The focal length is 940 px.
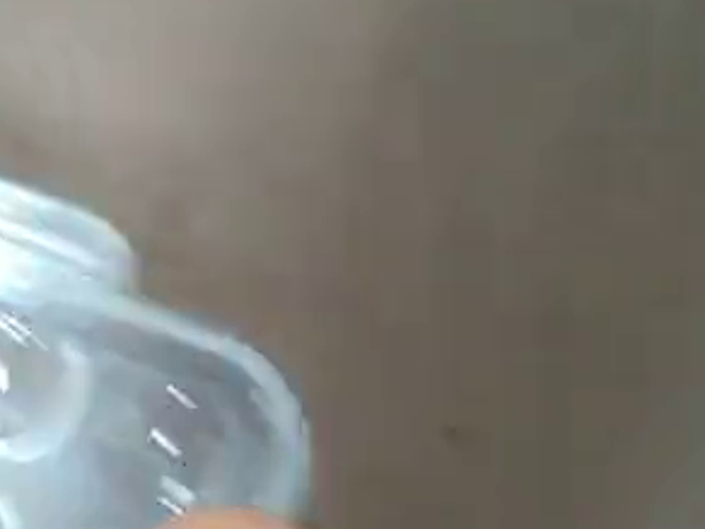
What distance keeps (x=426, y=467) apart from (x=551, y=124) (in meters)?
0.090

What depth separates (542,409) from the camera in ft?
0.781

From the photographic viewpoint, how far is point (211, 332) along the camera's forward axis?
0.747 feet

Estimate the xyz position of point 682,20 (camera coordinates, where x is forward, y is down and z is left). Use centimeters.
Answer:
(23.5, -5.8, -7.8)

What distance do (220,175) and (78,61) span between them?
4.2 centimetres

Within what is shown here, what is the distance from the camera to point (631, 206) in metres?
0.236

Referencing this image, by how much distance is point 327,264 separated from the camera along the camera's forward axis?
231 millimetres

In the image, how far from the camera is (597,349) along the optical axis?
0.781 feet

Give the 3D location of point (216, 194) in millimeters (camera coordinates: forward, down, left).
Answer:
(228, -17, 33)

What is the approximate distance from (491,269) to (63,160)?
107mm

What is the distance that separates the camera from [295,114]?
0.228 m

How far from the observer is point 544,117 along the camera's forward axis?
0.233 metres

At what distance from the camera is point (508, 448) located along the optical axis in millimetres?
238

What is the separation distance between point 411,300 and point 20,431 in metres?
0.103

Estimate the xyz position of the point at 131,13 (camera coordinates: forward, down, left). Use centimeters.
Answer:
(22.4, -5.8, 5.2)

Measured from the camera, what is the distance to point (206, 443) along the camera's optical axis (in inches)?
8.91

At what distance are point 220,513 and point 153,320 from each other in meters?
0.094

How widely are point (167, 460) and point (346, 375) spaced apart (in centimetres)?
4.9
